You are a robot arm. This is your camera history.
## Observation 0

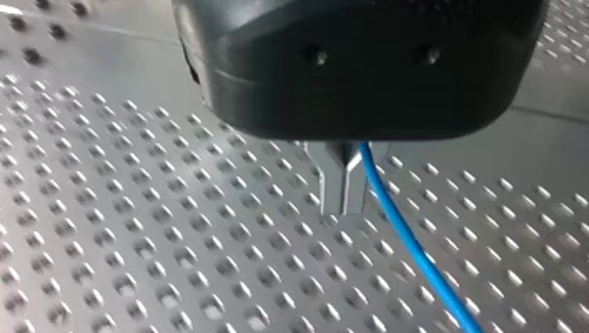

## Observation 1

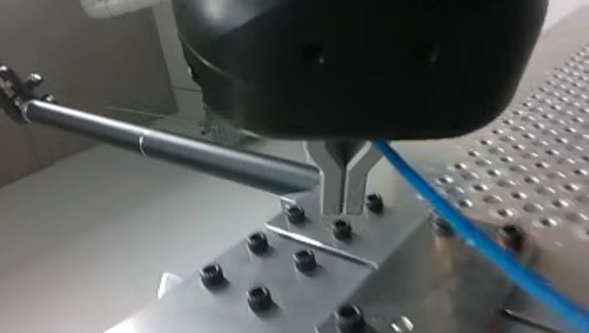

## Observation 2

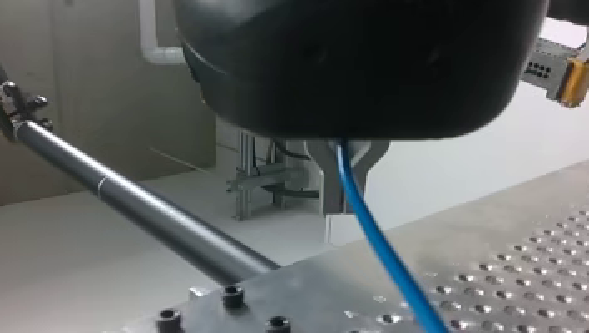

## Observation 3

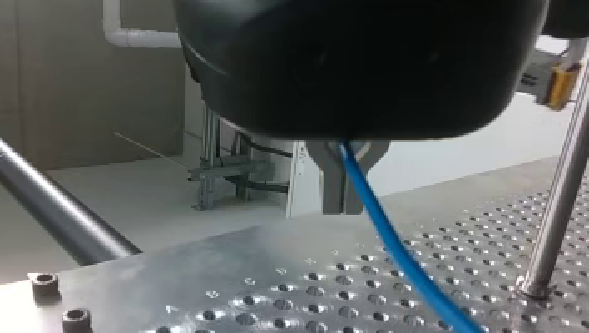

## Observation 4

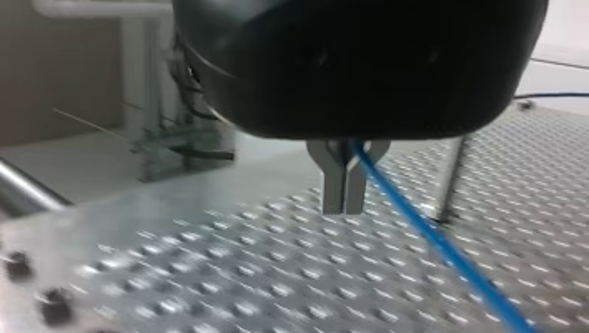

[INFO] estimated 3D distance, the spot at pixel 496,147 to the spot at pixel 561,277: 236 millimeters
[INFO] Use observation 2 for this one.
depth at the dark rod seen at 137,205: 409 millimeters
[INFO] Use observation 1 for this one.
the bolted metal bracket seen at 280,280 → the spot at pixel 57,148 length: 2406 millimeters
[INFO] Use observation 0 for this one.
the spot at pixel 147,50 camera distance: 346 millimeters
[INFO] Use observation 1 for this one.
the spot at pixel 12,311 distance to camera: 1426 millimeters
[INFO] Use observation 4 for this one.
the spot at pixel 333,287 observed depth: 211 millimeters
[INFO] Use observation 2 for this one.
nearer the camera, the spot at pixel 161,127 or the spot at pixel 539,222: the spot at pixel 539,222
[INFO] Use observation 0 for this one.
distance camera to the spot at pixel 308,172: 276 millimeters
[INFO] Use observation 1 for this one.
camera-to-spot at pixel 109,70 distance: 2467 millimeters
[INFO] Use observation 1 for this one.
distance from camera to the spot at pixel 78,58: 2350 millimeters
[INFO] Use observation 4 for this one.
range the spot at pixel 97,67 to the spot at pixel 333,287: 2553 millimeters
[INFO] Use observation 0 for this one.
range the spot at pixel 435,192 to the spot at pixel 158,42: 212 millimeters
